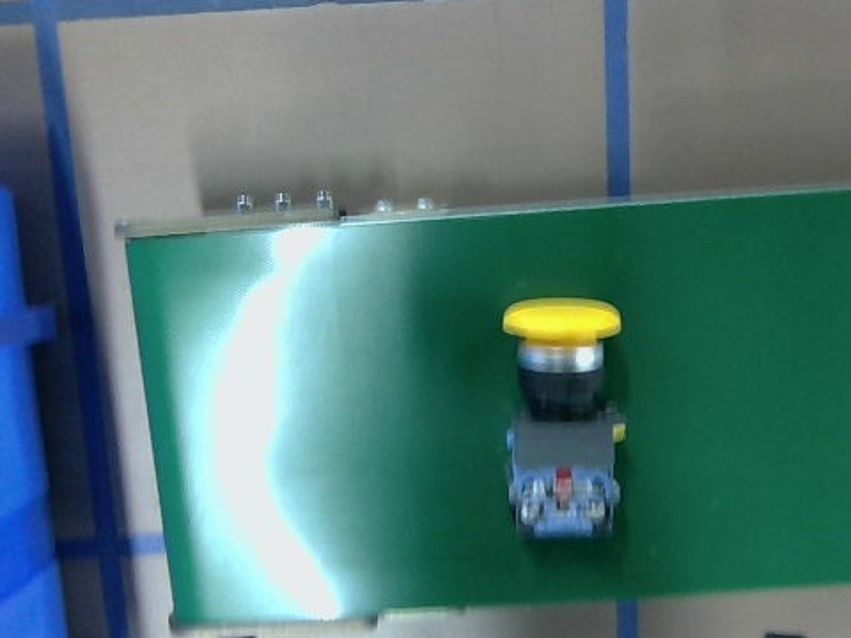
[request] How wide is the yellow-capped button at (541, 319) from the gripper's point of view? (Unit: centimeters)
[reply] 1.7 centimeters.
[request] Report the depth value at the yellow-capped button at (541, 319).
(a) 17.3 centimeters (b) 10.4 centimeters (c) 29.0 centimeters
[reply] c
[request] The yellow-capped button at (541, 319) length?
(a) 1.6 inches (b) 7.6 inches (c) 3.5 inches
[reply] a
